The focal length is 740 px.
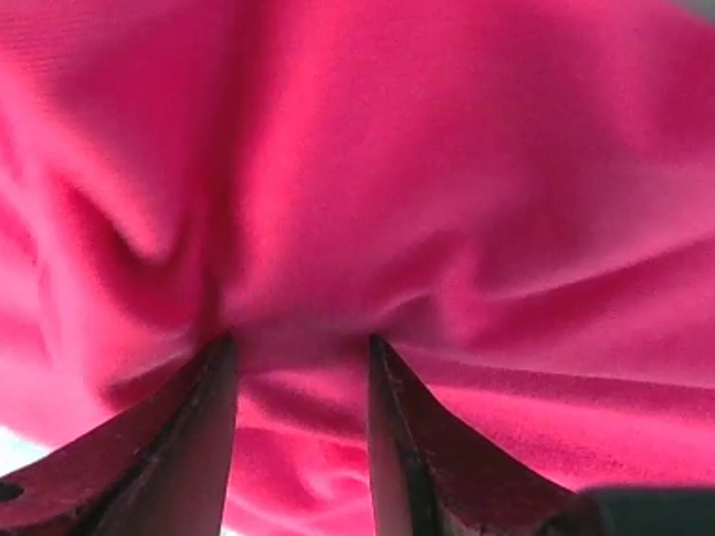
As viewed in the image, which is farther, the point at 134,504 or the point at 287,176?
the point at 287,176

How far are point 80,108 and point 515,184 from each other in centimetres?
6.8

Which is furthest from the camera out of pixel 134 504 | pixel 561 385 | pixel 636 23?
pixel 561 385

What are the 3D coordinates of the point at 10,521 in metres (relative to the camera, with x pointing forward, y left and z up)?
(0.060, 0.029, -0.021)

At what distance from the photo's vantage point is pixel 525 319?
0.133 m

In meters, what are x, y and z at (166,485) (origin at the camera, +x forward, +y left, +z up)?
(0.091, 0.024, -0.027)

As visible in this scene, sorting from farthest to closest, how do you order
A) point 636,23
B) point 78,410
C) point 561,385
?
point 78,410 > point 561,385 > point 636,23

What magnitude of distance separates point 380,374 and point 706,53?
0.068m

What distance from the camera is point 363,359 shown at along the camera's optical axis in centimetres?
14.9

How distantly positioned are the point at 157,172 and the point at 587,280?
7.4 centimetres

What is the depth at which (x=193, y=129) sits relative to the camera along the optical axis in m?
0.119

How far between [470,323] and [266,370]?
4.5 cm

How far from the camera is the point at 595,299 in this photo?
0.128 m

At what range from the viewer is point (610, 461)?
161 mm

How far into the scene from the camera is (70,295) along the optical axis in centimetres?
13.7

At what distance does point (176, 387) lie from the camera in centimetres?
11.4

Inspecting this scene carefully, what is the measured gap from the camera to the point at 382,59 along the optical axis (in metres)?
0.106

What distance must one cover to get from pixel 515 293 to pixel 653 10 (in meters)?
0.051

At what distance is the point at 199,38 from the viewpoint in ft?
0.355

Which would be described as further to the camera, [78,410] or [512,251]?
[78,410]

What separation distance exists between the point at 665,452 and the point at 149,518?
11.4 centimetres

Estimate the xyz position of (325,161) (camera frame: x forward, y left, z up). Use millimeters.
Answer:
(116, 5, 17)

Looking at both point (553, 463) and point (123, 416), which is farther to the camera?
point (553, 463)
